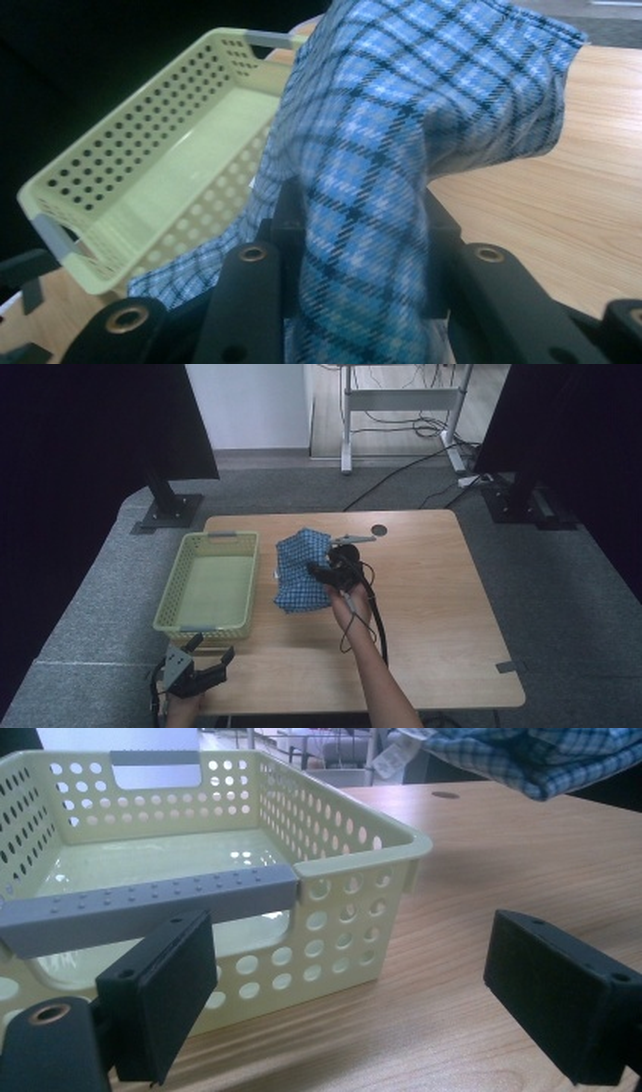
depth of the cloth at <530, 754> (millimetres):
227
the spot at <577, 1070> / the cloth at <530, 754> distance (millimetres):
234
depth to the spot at <231, 1068> (millimetres):
139
the spot at <19, 947> distance from lens (millimetres):
88
line length the spot at <260, 762> to the spot at <231, 1068> (millimetres):
299
proximity winner the spot at <260, 762> vs the spot at <577, 1070>:
spot at <577, 1070>
the spot at <19, 947> / the spot at <58, 943> distance (millimetres):
9
